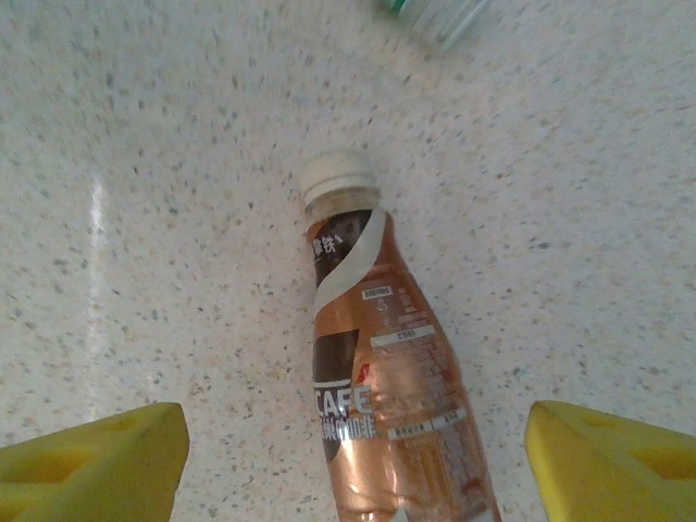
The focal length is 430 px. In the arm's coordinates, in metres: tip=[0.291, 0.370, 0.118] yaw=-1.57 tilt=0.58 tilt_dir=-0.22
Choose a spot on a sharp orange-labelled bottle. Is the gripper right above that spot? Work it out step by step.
Sharp orange-labelled bottle: pixel (397, 426)
Where the gripper would land: (331, 380)
Offset right in the picture ≈ 0.021 m
Offset up in the picture ≈ -0.015 m
Picture right, in the arm's axes = (cos(yaw), sin(yaw)) = (cos(-1.57), sin(-1.57)) = (0.001, -1.000)
Picture up, in the arm's axes = (-sin(yaw), cos(yaw)) = (1.000, 0.001)
Move = offset right × picture right + offset up × picture up = 0.021 × (0.001, -1.000) + (-0.015) × (1.000, 0.001) = (-0.015, -0.021) m
Goal = tip + move = (0.291, 0.370) + (-0.015, -0.021) = (0.276, 0.349) m
Distance to move = √((-0.015)² + (-0.021)²) = 0.026 m
Lined up (within 0.02 m)? 0.026 ≥ 0.02, so no
